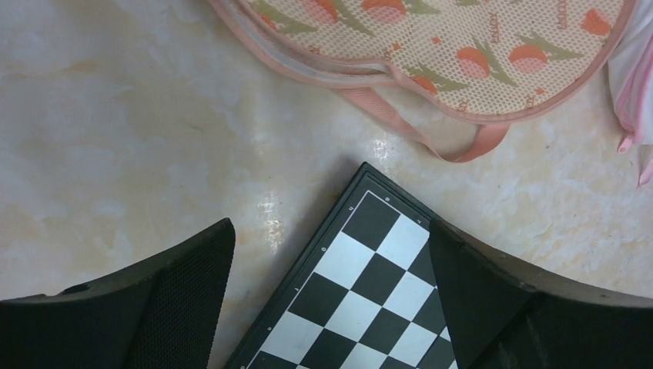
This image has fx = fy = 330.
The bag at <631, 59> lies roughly 13 inches from the fingertips.
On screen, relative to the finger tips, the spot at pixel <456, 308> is lower.
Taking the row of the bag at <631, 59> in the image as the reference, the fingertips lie below it.
